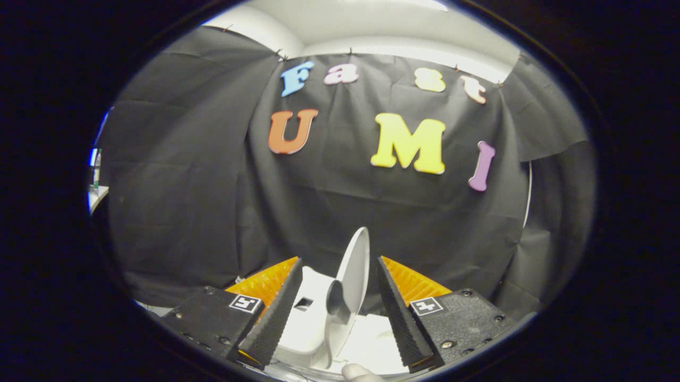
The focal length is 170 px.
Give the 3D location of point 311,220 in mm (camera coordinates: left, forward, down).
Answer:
(205, 1013, 190)

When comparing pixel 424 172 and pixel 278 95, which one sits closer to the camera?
pixel 424 172

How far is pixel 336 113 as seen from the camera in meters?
0.924

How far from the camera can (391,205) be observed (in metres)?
0.884

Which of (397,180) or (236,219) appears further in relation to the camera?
(236,219)

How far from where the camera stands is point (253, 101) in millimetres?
814

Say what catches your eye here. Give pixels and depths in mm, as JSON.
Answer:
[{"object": "small white toilet", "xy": [311, 318], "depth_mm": 287}]

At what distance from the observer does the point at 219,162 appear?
2.511 ft

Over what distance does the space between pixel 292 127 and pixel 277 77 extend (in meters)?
0.533

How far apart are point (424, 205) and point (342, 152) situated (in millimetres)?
557

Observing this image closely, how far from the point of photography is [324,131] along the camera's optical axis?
0.945m

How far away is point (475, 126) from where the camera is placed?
0.702 m

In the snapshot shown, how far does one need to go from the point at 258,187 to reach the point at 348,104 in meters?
0.821

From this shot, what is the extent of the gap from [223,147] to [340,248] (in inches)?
38.70

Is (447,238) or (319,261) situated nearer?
(447,238)

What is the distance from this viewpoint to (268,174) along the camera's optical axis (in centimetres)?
98.8

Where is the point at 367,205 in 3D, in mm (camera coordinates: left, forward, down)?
(-124, 918, 71)

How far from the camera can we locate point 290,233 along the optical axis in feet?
3.421
